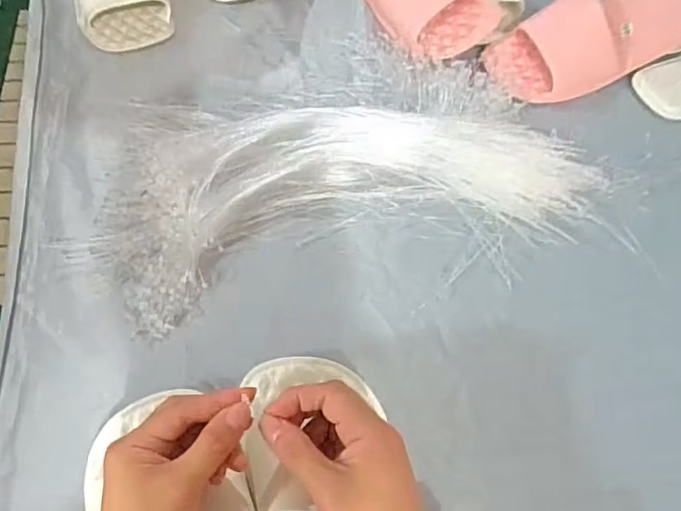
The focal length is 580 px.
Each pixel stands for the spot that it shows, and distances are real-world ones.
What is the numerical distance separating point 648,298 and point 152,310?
16.66 inches

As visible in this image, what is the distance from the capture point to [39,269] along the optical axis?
18.50 inches

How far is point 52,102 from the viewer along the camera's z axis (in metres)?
0.586

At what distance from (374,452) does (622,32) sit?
0.613 meters

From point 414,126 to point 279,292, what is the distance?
0.229 m

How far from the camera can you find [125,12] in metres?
0.665

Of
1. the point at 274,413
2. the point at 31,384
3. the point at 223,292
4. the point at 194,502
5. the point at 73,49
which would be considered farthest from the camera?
the point at 73,49

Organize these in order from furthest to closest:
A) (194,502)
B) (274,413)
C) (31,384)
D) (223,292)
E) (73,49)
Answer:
(73,49) > (223,292) > (31,384) > (274,413) > (194,502)

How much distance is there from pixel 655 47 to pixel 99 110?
2.000 feet

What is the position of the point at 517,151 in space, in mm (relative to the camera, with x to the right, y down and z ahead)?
(164, -95, 588)

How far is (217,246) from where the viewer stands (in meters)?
0.489

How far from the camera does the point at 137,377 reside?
42.5 centimetres

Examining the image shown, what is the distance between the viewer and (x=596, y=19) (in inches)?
26.03

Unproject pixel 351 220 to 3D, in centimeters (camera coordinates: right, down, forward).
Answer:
(0.7, -3.0, 54.1)

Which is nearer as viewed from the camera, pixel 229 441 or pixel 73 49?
pixel 229 441

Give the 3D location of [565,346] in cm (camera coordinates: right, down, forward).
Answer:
(18.3, 7.8, 49.3)

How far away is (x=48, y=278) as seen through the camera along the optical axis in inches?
18.37

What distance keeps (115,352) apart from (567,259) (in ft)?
1.310

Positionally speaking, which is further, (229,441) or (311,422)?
(311,422)

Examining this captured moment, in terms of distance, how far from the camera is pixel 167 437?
0.305 metres

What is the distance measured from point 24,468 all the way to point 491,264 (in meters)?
0.413

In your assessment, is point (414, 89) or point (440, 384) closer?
point (440, 384)

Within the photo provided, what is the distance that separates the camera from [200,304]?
1.542ft
